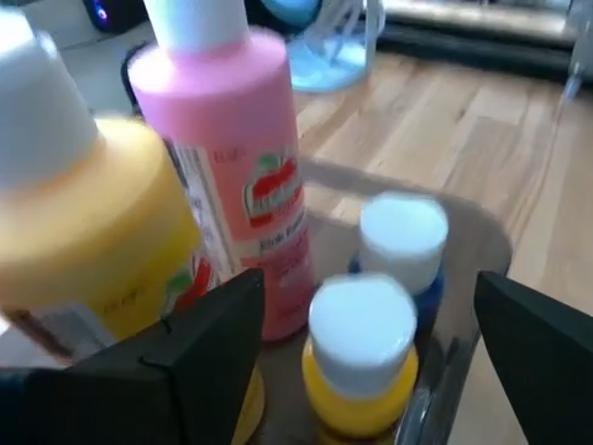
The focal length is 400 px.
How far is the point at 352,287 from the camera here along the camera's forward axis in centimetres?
10.6

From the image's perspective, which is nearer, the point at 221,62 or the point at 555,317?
the point at 555,317

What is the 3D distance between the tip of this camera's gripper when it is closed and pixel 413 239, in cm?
2.1

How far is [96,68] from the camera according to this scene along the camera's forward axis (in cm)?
267.5

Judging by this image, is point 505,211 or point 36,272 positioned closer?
point 36,272

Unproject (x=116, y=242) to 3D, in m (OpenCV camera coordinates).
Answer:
(-0.036, 0.004, 0.084)

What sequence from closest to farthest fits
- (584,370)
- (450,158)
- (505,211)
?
(584,370) < (505,211) < (450,158)

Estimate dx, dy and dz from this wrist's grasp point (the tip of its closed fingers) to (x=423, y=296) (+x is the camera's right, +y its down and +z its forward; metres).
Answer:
(0.021, 0.004, 0.020)

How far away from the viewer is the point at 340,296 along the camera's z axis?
10.5 centimetres

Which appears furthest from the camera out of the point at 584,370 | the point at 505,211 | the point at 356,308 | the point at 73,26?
the point at 73,26

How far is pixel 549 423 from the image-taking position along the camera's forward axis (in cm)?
7.0

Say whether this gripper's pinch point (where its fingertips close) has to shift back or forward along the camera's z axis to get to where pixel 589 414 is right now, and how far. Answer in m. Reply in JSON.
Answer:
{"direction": "back", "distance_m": 0.048}

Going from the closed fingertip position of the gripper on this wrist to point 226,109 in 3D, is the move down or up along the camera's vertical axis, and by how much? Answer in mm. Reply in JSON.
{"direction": "up", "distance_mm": 52}

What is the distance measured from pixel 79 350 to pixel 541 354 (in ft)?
0.33

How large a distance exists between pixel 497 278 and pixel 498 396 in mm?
120

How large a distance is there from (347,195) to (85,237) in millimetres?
218

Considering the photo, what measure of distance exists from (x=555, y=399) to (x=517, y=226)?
205 mm

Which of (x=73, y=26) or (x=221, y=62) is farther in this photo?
(x=73, y=26)

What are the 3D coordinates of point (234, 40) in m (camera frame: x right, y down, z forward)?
(-0.018, -0.052, 0.117)

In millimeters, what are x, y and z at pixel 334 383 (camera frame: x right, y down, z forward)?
(10, 43, 104)

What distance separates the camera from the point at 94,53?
286.2cm

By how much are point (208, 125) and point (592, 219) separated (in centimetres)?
25.3

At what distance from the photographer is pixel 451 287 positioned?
0.719 ft

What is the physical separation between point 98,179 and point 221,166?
0.05 m

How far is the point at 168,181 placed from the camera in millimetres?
94

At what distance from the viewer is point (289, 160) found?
14.3 cm

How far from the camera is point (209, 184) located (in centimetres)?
13.4
